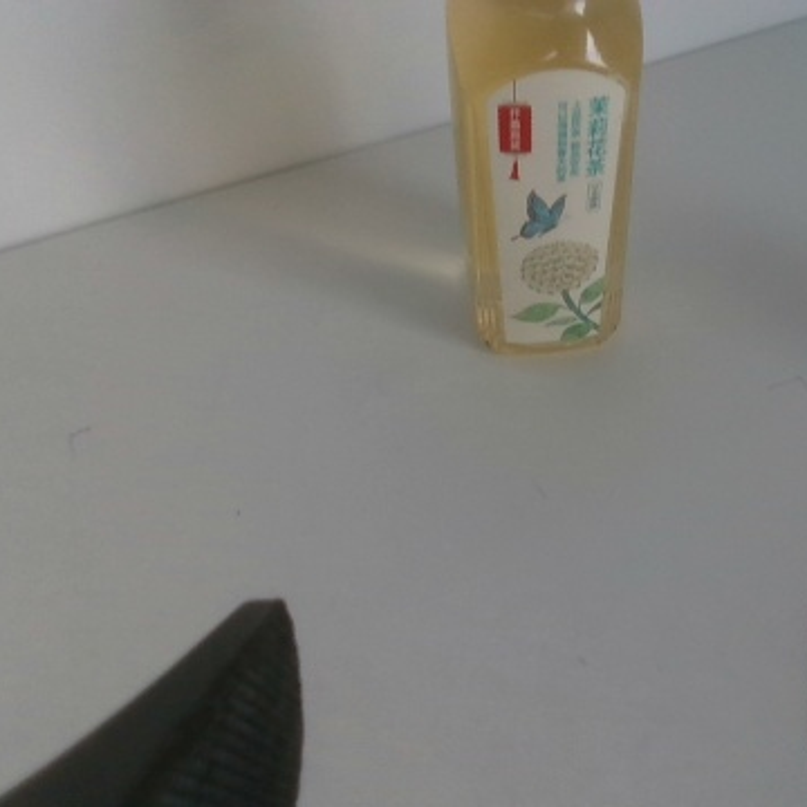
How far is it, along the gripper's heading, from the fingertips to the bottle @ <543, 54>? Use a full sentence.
The forward distance from the fingertips along the tool axis to the bottle @ <543, 54> is 20.8 cm.
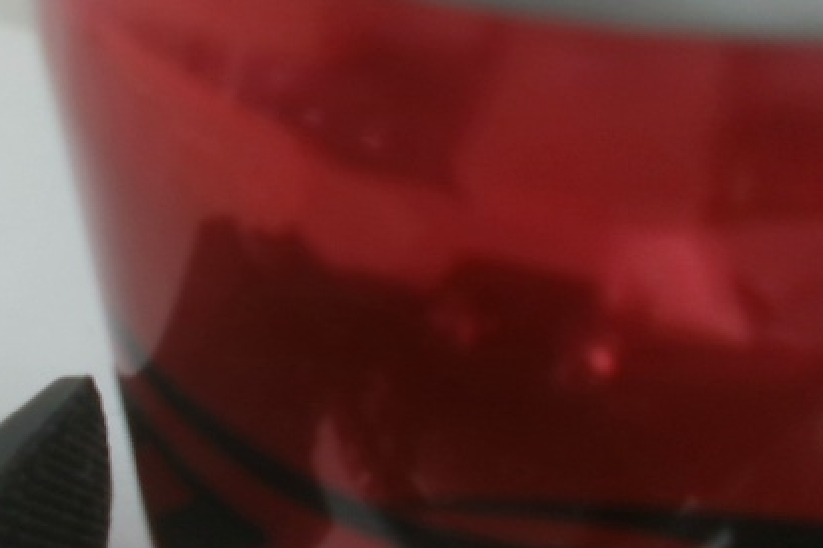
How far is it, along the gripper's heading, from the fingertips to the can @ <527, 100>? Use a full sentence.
The forward distance from the fingertips along the tool axis to the can @ <527, 100> is 19.5 cm.
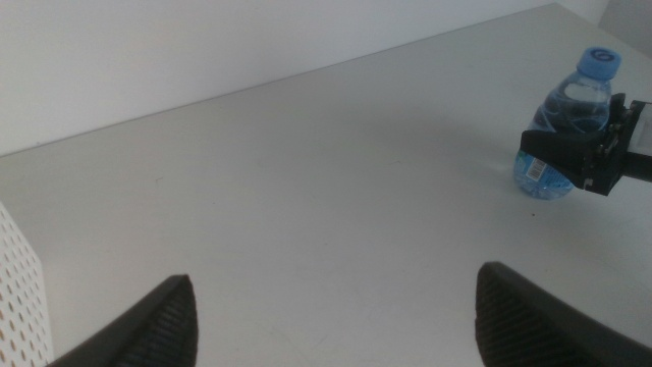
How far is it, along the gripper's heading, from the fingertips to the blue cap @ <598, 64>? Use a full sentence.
The forward distance from the fingertips along the tool axis to the blue cap @ <598, 64> is 31.2 cm.
